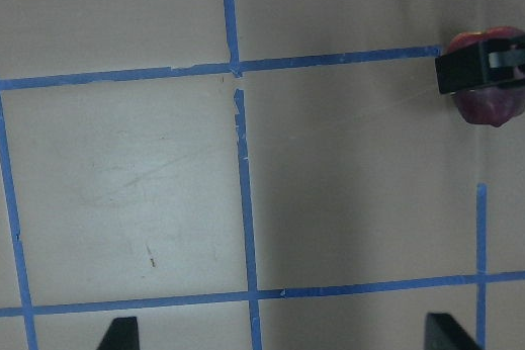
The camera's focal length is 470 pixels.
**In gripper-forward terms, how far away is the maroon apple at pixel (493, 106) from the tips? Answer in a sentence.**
The fingertips would come level with the maroon apple at pixel (493, 106) after a forward move of 254 mm.

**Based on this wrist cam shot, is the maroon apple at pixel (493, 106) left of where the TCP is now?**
Nope.

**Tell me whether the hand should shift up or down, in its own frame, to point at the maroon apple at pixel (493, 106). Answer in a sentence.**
In the end effector's frame, pointing straight at the maroon apple at pixel (493, 106) requires the gripper to move up.

